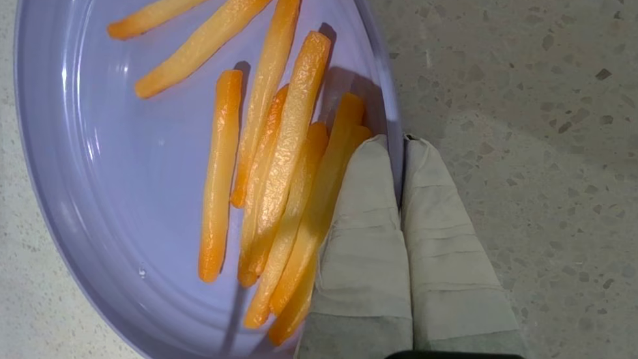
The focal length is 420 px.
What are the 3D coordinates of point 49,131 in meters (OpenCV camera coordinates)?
(-0.125, -0.023, 0.205)

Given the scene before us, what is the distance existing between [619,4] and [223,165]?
14.2 centimetres

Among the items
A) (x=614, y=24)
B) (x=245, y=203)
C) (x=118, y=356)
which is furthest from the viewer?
(x=118, y=356)

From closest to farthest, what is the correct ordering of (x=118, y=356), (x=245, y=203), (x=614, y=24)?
(x=614, y=24), (x=245, y=203), (x=118, y=356)

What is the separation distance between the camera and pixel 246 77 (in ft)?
0.527

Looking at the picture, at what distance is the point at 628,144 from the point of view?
4.67 inches

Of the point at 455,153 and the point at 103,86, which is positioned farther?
the point at 103,86

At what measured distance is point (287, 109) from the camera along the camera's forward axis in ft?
0.473

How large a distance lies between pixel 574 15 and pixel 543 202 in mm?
59

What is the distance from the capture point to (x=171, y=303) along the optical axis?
0.195 m

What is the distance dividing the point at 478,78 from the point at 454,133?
0.020 metres

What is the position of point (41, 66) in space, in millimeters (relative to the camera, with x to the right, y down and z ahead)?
(-124, -51, 197)

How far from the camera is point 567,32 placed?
118 millimetres

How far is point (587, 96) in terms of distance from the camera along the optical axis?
0.120 m

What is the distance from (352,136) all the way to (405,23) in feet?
0.141

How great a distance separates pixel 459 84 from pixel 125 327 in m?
0.176

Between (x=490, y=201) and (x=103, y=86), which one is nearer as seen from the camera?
(x=490, y=201)

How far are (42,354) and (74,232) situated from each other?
0.186 m

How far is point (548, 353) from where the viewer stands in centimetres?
14.6

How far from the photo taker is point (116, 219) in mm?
206

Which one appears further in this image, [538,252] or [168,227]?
[168,227]

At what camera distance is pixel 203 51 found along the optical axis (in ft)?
0.543

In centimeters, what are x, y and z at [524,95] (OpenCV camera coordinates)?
(6.6, -2.7, 12.8)
